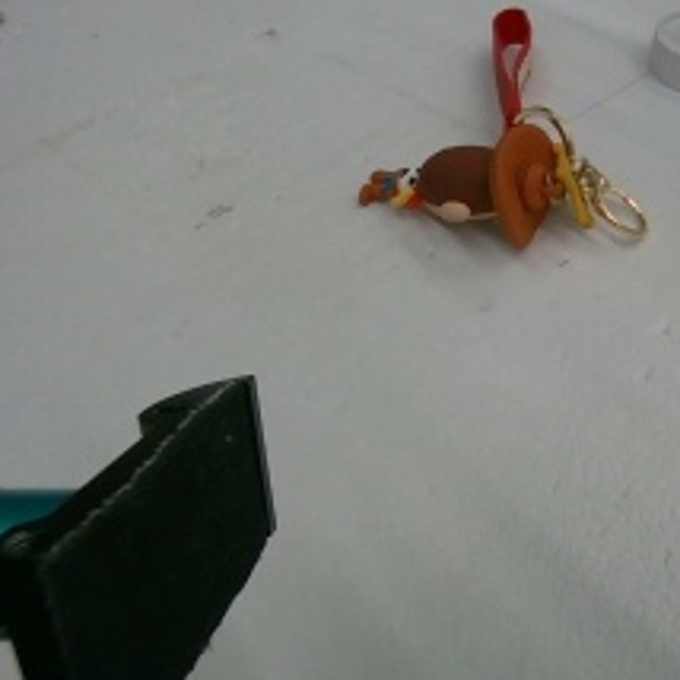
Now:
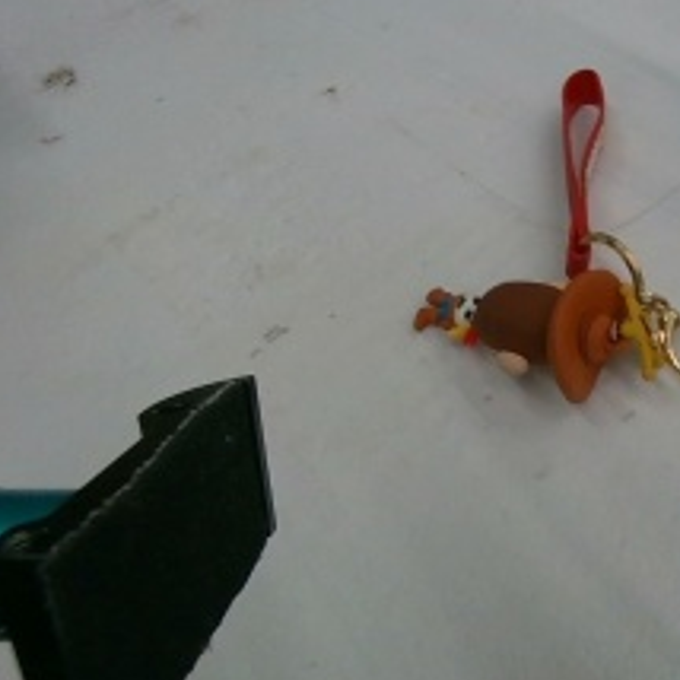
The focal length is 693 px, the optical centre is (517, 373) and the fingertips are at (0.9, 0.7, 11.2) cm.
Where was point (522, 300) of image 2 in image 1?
[462, 159]
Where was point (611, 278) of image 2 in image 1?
[543, 135]
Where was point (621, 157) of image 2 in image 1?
[546, 81]
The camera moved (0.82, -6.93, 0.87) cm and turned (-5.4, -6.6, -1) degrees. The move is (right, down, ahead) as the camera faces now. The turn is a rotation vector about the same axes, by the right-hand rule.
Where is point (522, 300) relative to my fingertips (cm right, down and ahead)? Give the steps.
Same point in image 1: (462, 159)
Lens distortion: small
With the camera's turn undone = (462, 159) rotated by (5.4, 6.6, 1) degrees = (546, 85)
Disparity in y = 85 - 300 = -215 px
Pixels from centre = 85 - 373 = -288 px
Depth = (focal length · move down - pixels from centre · move ahead) / disparity = (693 · (-6.93) - (-288) · 0.87) / (-215) = (-4802.49 - (-250.56)) / (-215) = -4551.93 / (-215) = 21.2 cm
Right of the camera = (x - centre x) · depth / focal length = (522 - 517) · 21.2 / 693 = 0.2 cm
Down from the camera = (y - centre y) · depth / focal length = (300 - 373) · 21.2 / 693 = -2.2 cm
From the fingertips = (right, down, depth) - fingertips = (0.2, -2.2, 21.2) - (0.9, 0.7, 11.2) = (-0.7, -2.9, 10.0) cm
Between the fingers? no
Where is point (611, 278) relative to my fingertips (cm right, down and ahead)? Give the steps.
Same point in image 1: (543, 135)
Lens distortion: small
With the camera's turn undone = (543, 135) rotated by (5.4, 6.6, 1) degrees = (631, 57)
Disparity in y = 57 - 278 = -221 px
Pixels from centre = 57 - 373 = -316 px
Depth = (focal length · move down - pixels from centre · move ahead) / disparity = (693 · (-6.93) - (-316) · 0.87) / (-221) = (-4802.49 - (-274.92)) / (-221) = -4527.57 / (-221) = 20.5 cm
Right of the camera = (x - centre x) · depth / focal length = (611 - 517) · 20.5 / 693 = 2.8 cm
Down from the camera = (y - centre y) · depth / focal length = (278 - 373) · 20.5 / 693 = -2.8 cm
From the fingertips = (right, down, depth) - fingertips = (2.8, -2.8, 20.5) - (0.9, 0.7, 11.2) = (1.9, -3.5, 9.3) cm
Between the fingers? no
